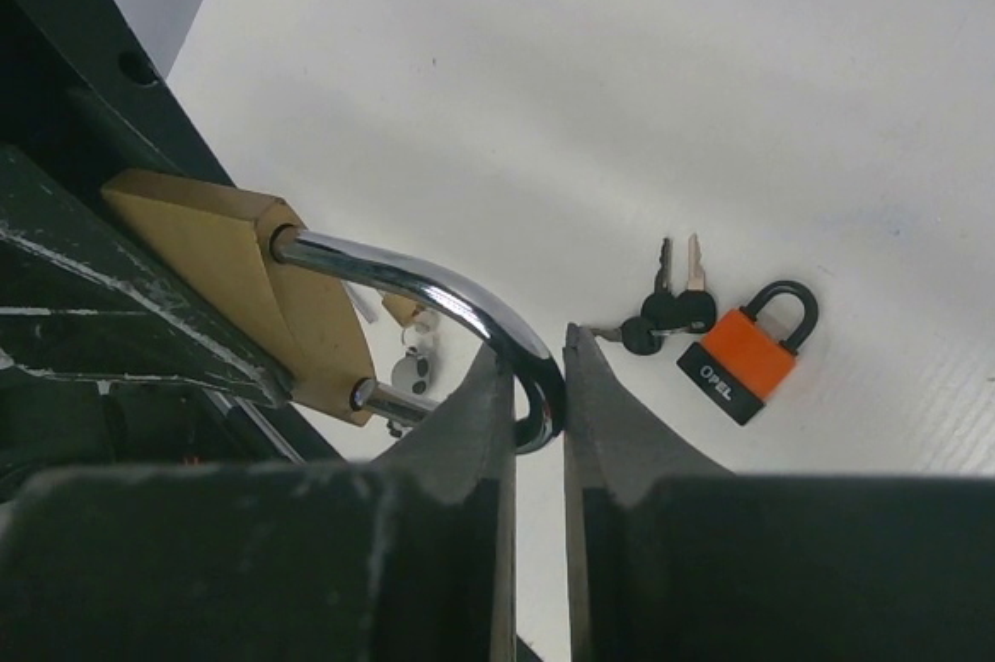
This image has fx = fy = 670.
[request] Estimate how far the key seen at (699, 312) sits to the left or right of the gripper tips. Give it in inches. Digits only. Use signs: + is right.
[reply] 3.2
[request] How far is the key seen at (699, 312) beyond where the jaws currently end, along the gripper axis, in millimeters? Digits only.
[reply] 122
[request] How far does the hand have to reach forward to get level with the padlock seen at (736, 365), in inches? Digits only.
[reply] 3.4
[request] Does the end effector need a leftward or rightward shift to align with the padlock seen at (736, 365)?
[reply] right
